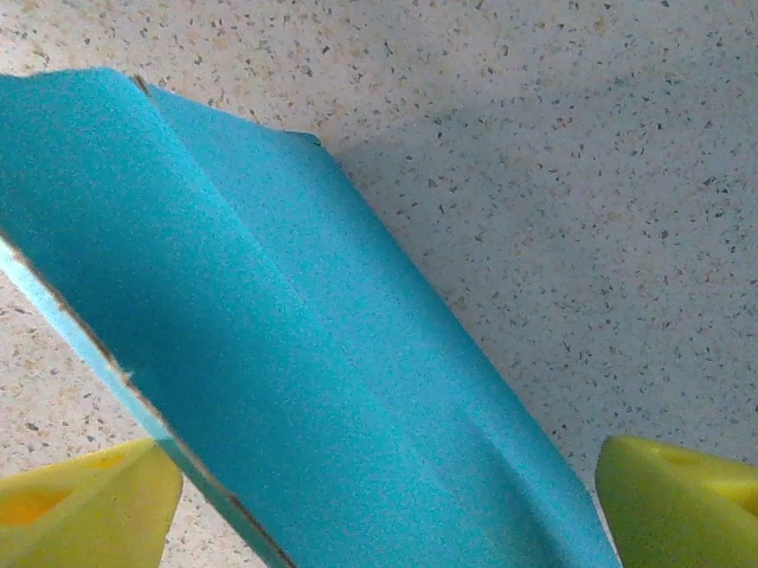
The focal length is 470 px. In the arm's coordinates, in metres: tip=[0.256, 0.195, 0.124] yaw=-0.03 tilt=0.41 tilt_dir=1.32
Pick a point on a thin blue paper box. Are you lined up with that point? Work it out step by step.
Thin blue paper box: pixel (198, 247)
Going straight down, the gripper lands at: (362, 350)
Offset right in the picture ≈ -0.027 m
Offset up in the picture ≈ 0.042 m
Picture right, in the arm's axes = (cos(yaw), sin(yaw)) = (cos(-0.03), sin(-0.03)) = (1.000, -0.030)
Picture up, in the arm's axes = (-sin(yaw), cos(yaw)) = (0.030, 1.000)
Move = offset right × picture right + offset up × picture up = -0.027 × (1.000, -0.030) + 0.042 × (0.030, 1.000) = (-0.026, 0.043) m
Goal = tip + move = (0.256, 0.195) + (-0.026, 0.043) = (0.230, 0.238) m
Distance to move = √((-0.026)² + 0.043²) = 0.050 m
Lined up (within 0.02 m)? 0.050 ≥ 0.02, so no
